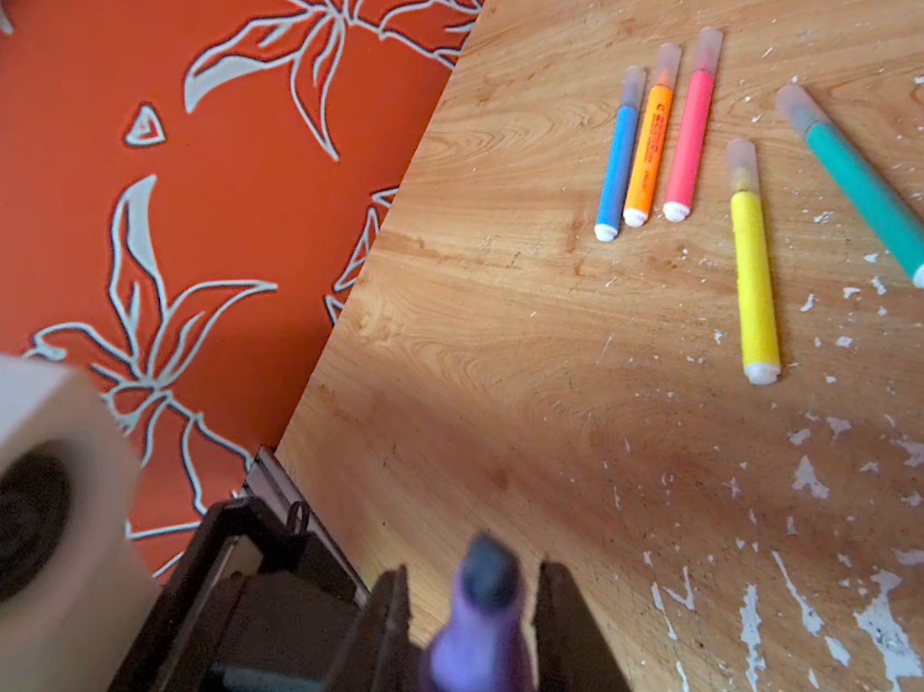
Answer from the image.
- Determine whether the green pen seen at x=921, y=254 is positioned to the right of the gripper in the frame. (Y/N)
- Y
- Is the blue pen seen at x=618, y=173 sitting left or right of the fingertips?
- right
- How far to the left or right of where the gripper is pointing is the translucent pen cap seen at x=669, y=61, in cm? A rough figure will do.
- right by 14 cm
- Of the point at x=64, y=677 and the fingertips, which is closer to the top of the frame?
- the fingertips
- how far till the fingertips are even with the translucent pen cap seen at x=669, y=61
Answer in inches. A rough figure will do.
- 14 in
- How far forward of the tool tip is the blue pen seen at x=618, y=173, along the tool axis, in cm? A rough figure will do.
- 31 cm
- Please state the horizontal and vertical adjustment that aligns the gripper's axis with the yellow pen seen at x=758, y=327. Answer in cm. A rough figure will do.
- right by 14 cm, down by 6 cm
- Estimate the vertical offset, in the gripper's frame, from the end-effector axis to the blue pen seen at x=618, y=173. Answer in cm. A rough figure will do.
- down by 3 cm
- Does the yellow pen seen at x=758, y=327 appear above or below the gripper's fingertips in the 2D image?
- above
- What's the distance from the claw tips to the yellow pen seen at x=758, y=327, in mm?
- 224 mm
